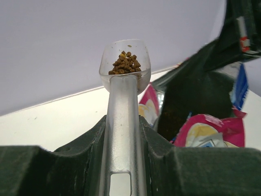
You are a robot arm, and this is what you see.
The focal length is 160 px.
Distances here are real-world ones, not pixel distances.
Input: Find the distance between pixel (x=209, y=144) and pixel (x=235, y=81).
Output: About 10.2 centimetres, straight-line.
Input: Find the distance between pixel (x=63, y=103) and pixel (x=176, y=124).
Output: About 55.5 centimetres, straight-line.
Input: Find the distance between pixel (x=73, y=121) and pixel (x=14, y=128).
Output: About 20.9 centimetres, straight-line.
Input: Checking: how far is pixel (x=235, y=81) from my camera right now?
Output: It's roughly 23.3 centimetres from the lens.
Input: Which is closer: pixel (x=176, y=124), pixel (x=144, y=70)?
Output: Pixel (x=144, y=70), I think.
